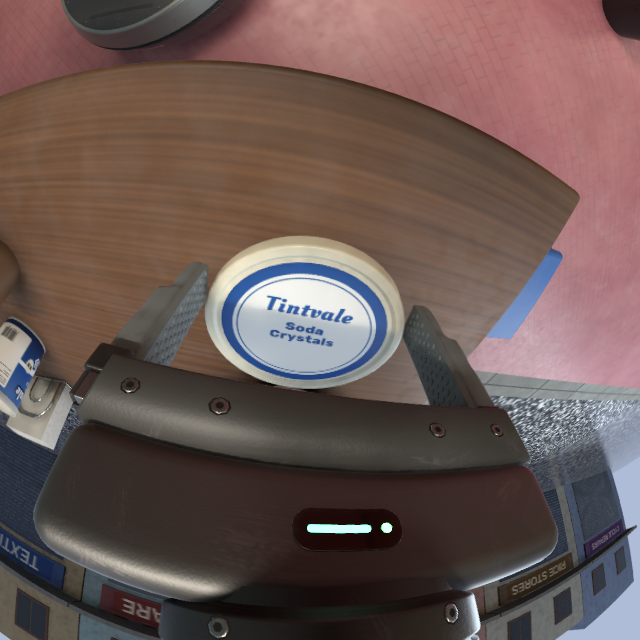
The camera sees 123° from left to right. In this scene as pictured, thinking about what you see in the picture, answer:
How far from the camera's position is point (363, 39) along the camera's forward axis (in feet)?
1.818

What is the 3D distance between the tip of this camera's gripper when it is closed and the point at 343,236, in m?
0.088

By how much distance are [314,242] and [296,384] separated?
0.105m

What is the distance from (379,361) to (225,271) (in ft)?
0.337

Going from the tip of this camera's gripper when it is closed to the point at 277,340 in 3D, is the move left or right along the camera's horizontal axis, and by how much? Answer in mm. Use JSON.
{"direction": "left", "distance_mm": 20}

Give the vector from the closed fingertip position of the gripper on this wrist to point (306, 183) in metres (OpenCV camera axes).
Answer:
(-0.005, -0.083, 0.037)

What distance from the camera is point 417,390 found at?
37.0 cm

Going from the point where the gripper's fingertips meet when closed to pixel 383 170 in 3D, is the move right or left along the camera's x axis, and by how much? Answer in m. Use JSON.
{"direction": "right", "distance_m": 0.047}

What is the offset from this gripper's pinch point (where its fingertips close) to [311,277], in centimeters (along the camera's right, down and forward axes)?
(0.1, -0.9, -1.7)

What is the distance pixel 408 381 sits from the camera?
1.165ft

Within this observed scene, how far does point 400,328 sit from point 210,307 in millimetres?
101

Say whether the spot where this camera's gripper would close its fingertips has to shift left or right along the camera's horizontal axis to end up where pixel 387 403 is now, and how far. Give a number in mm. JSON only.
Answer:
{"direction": "right", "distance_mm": 21}

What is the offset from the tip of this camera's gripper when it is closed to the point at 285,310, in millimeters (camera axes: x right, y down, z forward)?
(-13, 5, -2)

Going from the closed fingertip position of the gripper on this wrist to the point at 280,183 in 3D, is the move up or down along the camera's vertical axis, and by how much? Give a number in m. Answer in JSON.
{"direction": "up", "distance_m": 0.084}

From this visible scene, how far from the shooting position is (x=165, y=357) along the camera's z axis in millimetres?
98

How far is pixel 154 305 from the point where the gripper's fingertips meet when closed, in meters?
0.078

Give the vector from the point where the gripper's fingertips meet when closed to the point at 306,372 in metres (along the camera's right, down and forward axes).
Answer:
(-0.004, 0.044, 0.035)

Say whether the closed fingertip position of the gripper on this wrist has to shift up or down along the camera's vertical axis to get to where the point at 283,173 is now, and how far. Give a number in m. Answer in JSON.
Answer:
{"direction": "up", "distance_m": 0.089}

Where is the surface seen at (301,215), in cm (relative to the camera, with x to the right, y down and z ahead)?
(-1.3, -7.6, 20.7)

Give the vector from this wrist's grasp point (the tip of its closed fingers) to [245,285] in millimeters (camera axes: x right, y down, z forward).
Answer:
(-31, -6, -13)
